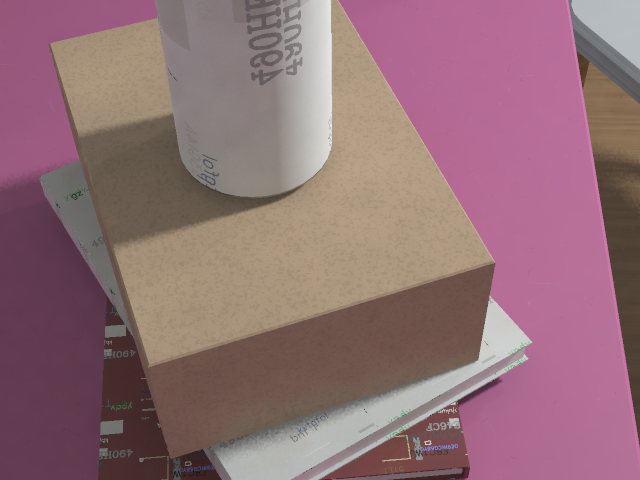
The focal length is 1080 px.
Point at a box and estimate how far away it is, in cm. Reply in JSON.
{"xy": [277, 266], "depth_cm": 42.8}
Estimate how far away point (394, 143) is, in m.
0.47
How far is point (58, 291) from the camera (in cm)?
54.3
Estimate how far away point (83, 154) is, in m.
0.47
